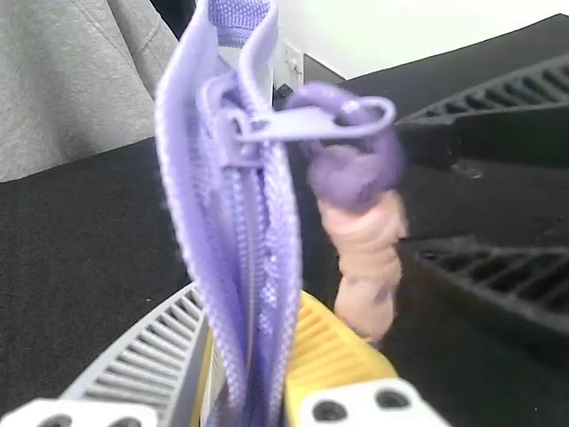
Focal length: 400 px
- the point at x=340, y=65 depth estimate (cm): 102.4
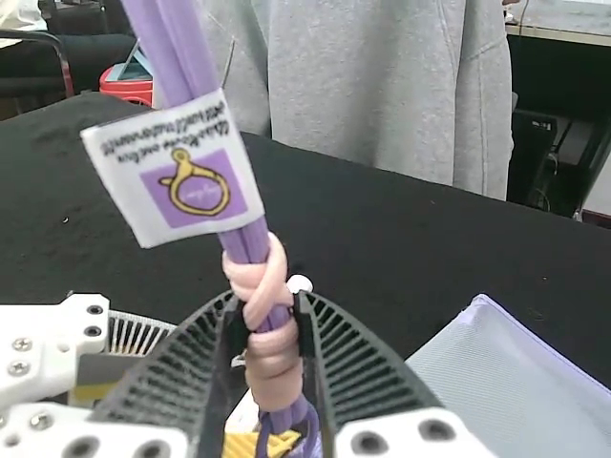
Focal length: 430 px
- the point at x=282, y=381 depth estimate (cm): 12.7
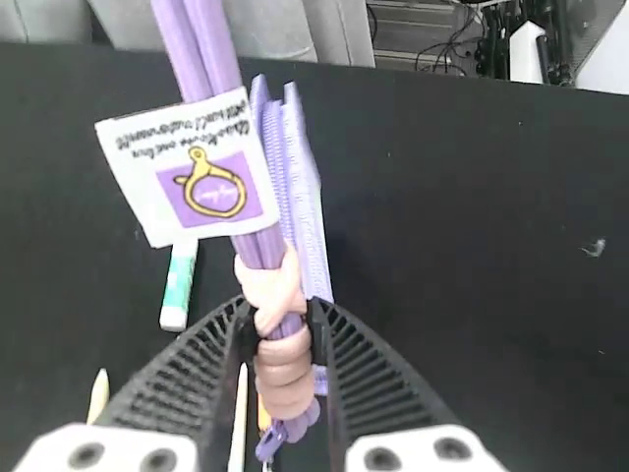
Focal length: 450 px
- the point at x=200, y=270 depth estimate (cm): 38.4
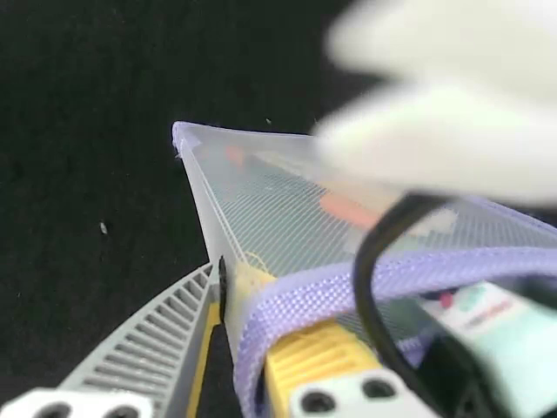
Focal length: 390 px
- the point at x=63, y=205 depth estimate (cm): 27.8
